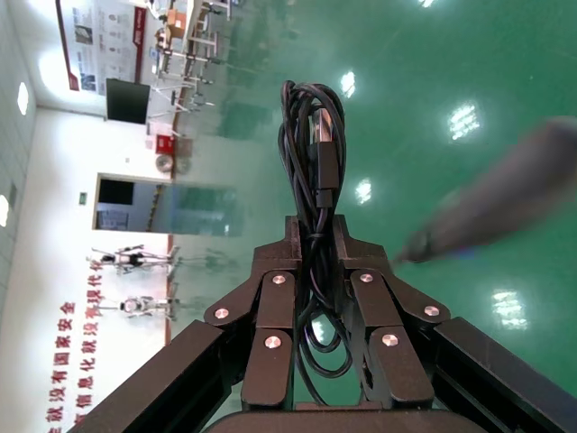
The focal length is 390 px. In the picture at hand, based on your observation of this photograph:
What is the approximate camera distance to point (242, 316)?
106 millimetres

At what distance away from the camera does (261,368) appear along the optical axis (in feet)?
0.284

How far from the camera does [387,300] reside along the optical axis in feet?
0.355

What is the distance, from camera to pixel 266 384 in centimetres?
8.2

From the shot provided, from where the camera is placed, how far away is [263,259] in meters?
0.134

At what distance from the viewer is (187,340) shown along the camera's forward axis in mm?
97

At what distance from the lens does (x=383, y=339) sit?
9.2 cm

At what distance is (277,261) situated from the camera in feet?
0.438

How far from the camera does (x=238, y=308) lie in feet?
0.359
